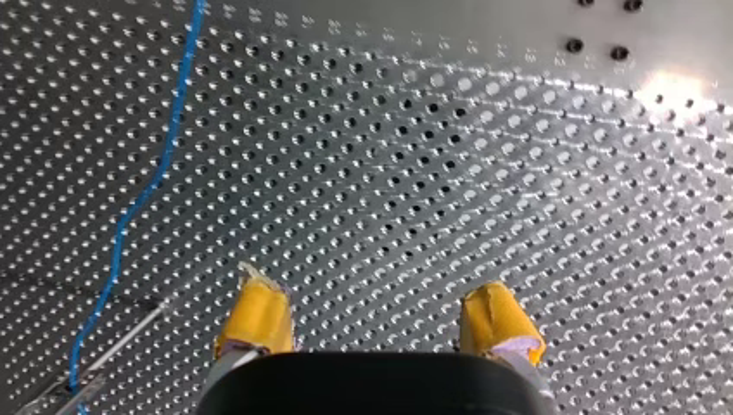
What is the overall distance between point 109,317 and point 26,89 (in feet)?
0.69

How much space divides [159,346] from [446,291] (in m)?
0.28

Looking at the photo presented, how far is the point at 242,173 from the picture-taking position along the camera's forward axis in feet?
1.38

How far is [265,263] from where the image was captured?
447 millimetres

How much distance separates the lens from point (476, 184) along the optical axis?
0.39 m

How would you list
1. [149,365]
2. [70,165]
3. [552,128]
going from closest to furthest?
[552,128] < [70,165] < [149,365]

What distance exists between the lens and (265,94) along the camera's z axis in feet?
1.30

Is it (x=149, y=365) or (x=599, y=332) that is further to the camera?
(x=149, y=365)

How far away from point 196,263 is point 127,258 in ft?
0.21

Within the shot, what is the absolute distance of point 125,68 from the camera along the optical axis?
404 millimetres

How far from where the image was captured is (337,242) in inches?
17.07

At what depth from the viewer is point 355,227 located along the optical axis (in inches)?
16.62

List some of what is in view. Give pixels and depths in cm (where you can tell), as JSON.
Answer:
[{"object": "thin post", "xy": [113, 351], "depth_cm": 41.2}, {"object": "cable", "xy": [142, 199]}]

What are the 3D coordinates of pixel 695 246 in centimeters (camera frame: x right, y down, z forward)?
(24.0, 1.8, 38.3)

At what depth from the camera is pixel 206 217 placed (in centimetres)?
44.1

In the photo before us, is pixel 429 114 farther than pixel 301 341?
No

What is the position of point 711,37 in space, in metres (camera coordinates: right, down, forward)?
(0.222, -0.120, 0.338)

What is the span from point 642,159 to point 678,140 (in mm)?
25
